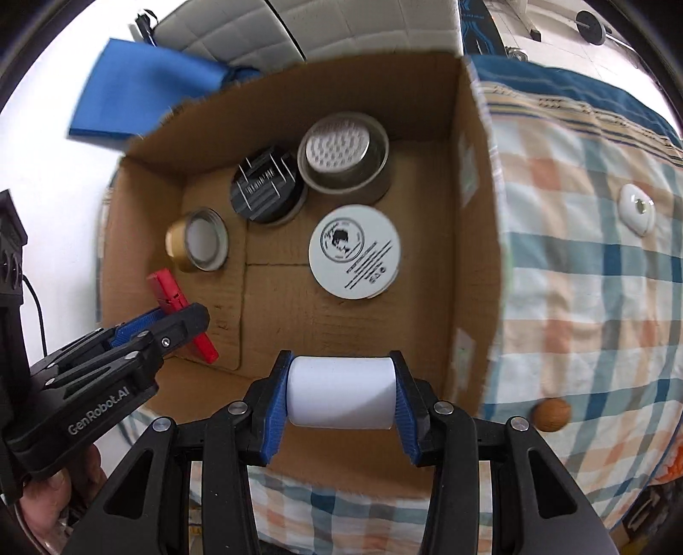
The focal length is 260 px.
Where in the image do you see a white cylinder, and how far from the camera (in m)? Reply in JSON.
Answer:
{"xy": [340, 392], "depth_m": 0.093}

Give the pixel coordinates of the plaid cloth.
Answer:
[598, 299]

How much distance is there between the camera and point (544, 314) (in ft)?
0.572

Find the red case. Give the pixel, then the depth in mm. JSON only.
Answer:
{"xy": [169, 290], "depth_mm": 139}

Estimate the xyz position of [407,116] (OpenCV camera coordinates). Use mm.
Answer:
(55, -139, 172)

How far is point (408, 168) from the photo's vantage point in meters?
0.206

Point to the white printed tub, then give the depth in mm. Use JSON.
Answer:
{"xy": [354, 252], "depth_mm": 184}

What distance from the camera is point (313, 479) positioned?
117 mm

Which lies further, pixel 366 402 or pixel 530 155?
pixel 530 155

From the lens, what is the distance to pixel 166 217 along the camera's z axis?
0.860 feet

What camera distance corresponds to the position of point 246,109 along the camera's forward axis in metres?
0.166

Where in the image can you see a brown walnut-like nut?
(550,415)

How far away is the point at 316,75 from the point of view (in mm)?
132

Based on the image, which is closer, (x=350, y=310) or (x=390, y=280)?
(x=390, y=280)

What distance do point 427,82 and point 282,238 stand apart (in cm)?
18.7

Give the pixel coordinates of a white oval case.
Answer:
(636, 209)

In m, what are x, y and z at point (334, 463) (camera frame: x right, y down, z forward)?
(-0.002, 0.102, 0.131)

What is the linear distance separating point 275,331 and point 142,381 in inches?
6.78

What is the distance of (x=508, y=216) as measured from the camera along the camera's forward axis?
182mm

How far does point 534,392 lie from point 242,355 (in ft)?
0.962

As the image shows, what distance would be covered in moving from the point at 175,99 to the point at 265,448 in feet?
2.605

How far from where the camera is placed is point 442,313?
0.202m

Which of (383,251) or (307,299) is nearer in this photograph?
(383,251)
